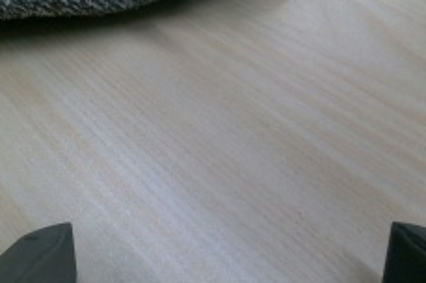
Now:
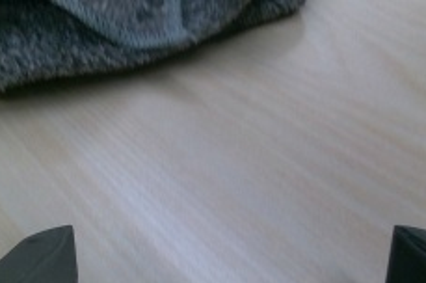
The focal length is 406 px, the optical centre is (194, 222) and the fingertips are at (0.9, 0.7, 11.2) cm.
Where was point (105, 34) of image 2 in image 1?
out of view
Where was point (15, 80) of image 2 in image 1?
out of view
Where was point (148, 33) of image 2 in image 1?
out of view
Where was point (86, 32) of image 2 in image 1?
out of view
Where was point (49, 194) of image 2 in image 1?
[22, 136]
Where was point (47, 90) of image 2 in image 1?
[23, 32]
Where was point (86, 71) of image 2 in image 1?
[66, 11]
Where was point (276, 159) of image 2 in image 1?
[260, 110]
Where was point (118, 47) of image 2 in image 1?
out of view
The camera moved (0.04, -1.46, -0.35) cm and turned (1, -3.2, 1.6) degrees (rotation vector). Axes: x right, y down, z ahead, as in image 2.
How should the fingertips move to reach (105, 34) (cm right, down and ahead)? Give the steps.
Same point in image 1: out of view, so can't triangulate
Estimated depth ≈ 15.0 cm
Right of the camera = (x - centre x) × depth / focal length = (105 - 194) × 15.0 / 406 = -3.3 cm
Down from the camera = (y - centre y) × depth / focal length = (34 - 222) × 15.0 / 406 = -6.9 cm
Offset = (right, down, depth) - fingertips = (-3.3, -6.9, 15.0) - (0.9, 0.7, 11.2) = (-4.2, -7.6, 3.8) cm
If I closed now, would that point be between the fingertips? no
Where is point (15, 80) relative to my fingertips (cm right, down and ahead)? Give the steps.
Same point in image 1: out of view, so can't triangulate
Estimated depth ≈ 15.0 cm
Right of the camera = (x - centre x) × depth / focal length = (15 - 194) × 15.0 / 406 = -6.6 cm
Down from the camera = (y - centre y) × depth / focal length = (80 - 222) × 15.0 / 406 = -5.2 cm
Offset = (right, down, depth) - fingertips = (-6.6, -5.2, 15.0) - (0.9, 0.7, 11.2) = (-7.5, -5.9, 3.8) cm
If I closed now, would that point be between the fingertips? no
